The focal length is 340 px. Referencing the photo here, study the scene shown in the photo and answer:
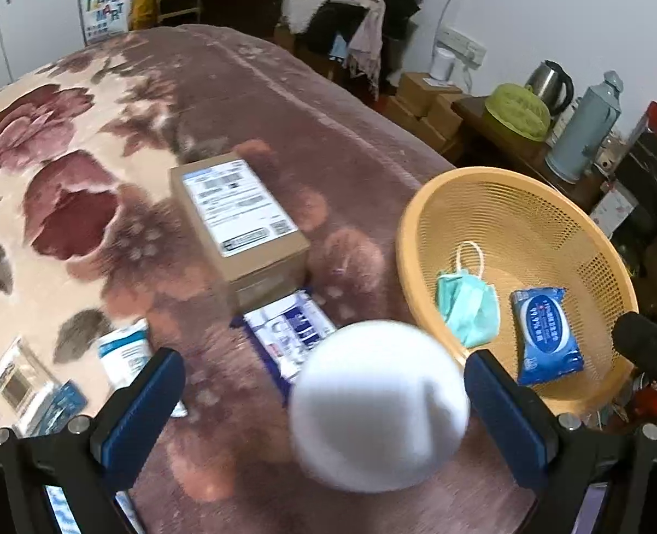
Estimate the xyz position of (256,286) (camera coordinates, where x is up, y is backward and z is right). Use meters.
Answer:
(-0.018, -0.300, -0.065)

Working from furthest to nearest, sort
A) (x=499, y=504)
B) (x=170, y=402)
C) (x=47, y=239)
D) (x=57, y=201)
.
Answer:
1. (x=57, y=201)
2. (x=47, y=239)
3. (x=499, y=504)
4. (x=170, y=402)

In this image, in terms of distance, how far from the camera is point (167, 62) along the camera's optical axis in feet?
1.93

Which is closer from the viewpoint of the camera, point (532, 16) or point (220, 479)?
point (220, 479)

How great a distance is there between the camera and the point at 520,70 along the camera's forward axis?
1.09 m

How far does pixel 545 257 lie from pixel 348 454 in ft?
1.16

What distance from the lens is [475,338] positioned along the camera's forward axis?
0.31 metres

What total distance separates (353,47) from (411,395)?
1526mm

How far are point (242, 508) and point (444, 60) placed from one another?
5.518ft

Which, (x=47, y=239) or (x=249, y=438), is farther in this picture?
(x=47, y=239)

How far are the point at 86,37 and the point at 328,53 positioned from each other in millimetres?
1166

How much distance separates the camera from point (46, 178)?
0.39 metres

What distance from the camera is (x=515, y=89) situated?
89.9 cm

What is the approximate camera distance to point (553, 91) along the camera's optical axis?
925 mm

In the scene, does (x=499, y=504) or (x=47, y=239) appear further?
(x=47, y=239)

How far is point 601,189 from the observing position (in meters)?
0.85

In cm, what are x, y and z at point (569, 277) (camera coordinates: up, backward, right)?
(-1.5, -33.8, 29.6)

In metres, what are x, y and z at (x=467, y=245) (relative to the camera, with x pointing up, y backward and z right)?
(0.025, -0.375, 0.164)

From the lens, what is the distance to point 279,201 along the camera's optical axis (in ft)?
1.40

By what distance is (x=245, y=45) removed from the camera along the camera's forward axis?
69.0 cm

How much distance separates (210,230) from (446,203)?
23.9cm

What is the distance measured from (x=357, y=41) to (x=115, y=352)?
1497 millimetres

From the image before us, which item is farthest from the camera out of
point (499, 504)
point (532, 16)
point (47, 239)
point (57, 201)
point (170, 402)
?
point (532, 16)
